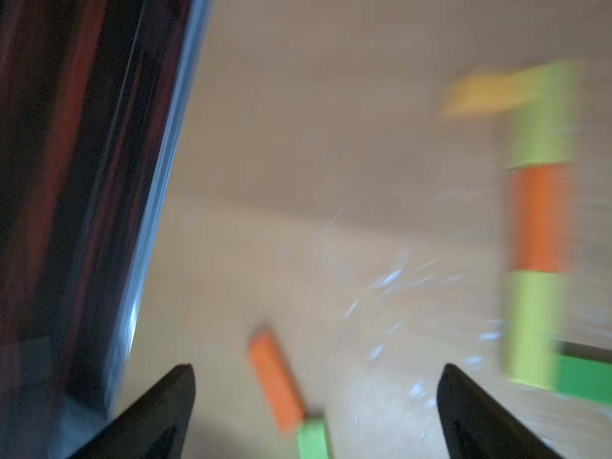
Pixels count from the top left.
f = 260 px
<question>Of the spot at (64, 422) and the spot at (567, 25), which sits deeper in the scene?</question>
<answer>The spot at (64, 422)</answer>
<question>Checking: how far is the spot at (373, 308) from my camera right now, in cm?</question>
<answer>26.0cm</answer>
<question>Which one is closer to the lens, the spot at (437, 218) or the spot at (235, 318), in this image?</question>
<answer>The spot at (437, 218)</answer>
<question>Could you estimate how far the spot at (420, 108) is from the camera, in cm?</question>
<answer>27.3cm</answer>
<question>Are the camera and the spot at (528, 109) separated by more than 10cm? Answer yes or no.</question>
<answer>Yes</answer>
